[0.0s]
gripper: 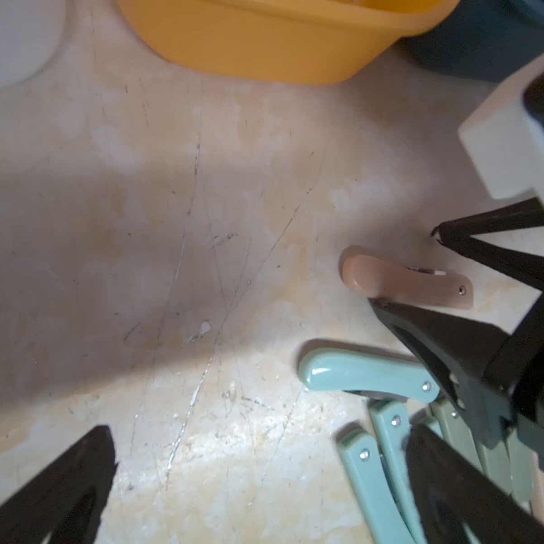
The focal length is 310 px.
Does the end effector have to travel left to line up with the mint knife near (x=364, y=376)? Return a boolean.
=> false
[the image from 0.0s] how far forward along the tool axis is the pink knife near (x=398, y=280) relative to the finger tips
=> approx. 0.103m
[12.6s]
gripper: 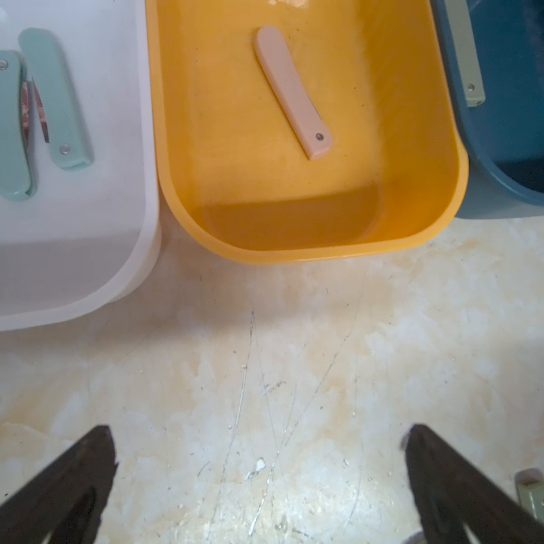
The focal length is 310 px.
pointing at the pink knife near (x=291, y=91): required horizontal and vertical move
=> 0.026m to the right, then 0.095m up
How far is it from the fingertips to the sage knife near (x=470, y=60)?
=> approx. 0.303m
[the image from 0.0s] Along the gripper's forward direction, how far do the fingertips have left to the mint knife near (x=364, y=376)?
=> approx. 0.071m
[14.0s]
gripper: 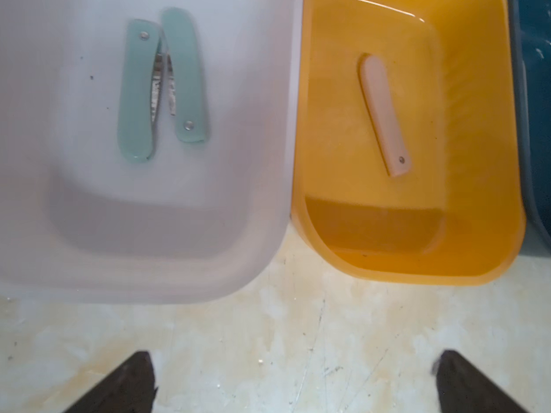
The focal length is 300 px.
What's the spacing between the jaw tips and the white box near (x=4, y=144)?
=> approx. 0.177m
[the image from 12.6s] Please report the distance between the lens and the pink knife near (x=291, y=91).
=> approx. 0.220m
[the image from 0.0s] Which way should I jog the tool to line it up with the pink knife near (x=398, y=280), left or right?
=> right
